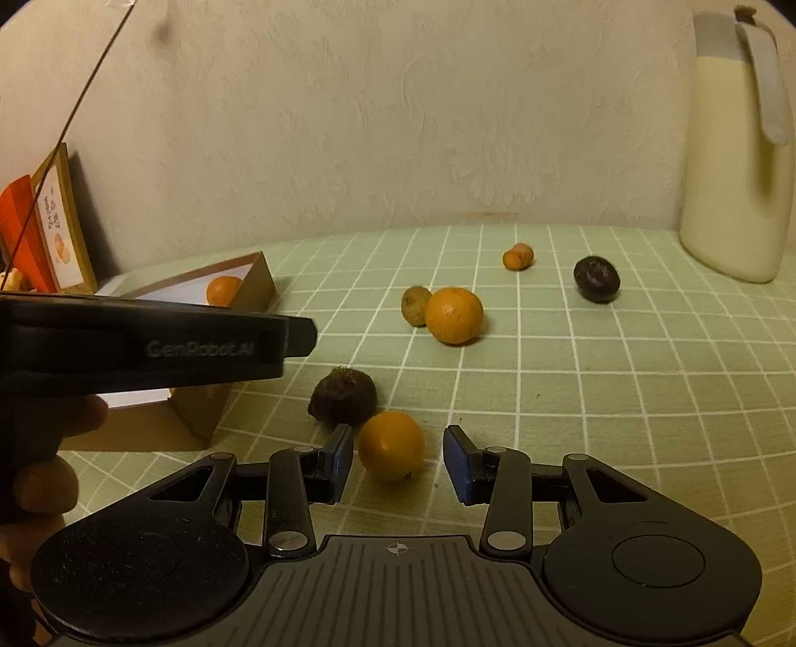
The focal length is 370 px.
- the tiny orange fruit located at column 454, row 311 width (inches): 1.5
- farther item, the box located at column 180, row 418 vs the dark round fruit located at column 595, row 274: dark round fruit
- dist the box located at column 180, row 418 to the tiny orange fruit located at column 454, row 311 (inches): 7.2
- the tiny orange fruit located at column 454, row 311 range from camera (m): 0.236
